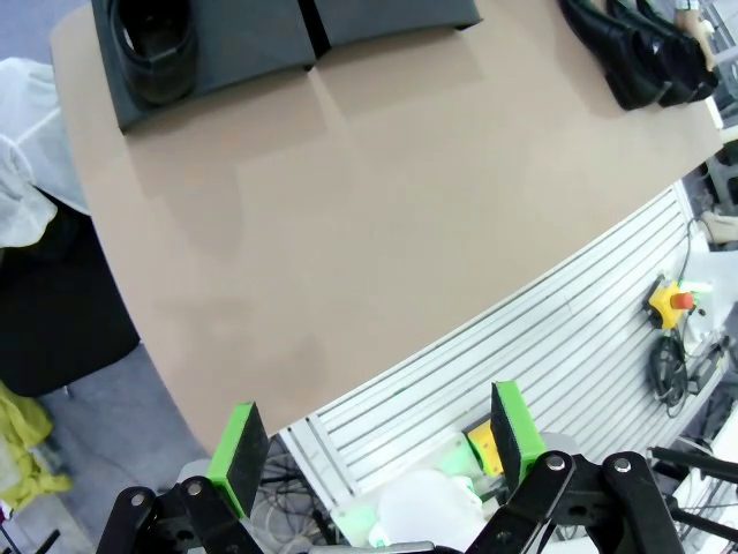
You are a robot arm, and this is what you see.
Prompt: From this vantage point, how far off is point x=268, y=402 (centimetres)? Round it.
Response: Roughly 43 cm from the viewpoint.

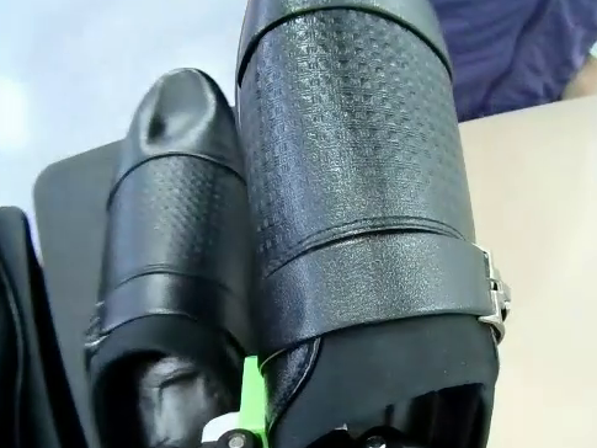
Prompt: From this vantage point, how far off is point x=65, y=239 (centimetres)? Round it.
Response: Roughly 25 cm from the viewpoint.

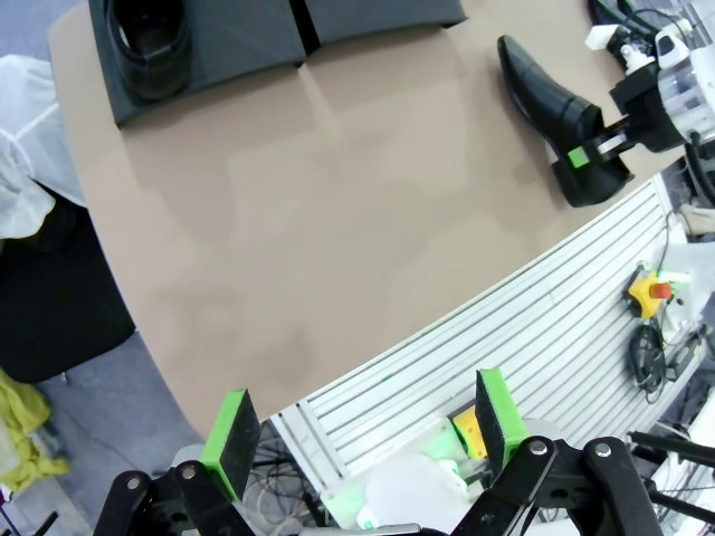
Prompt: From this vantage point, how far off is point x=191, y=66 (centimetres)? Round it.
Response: Roughly 35 cm from the viewpoint.

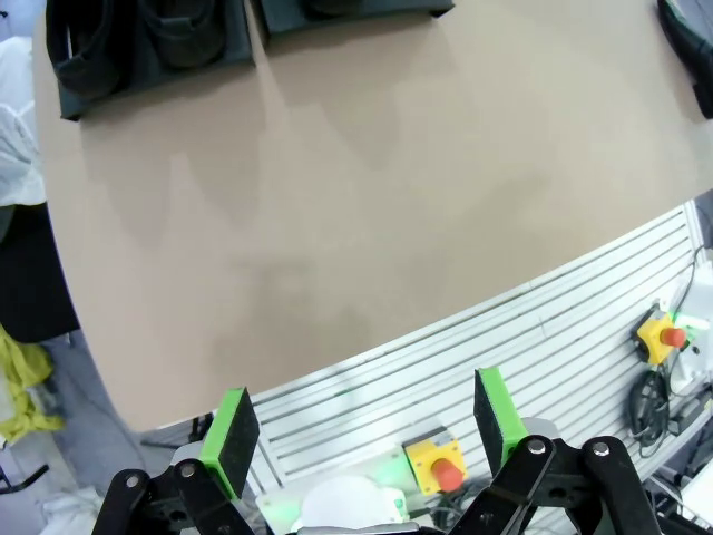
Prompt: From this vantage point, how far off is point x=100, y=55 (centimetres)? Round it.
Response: Roughly 25 cm from the viewpoint.

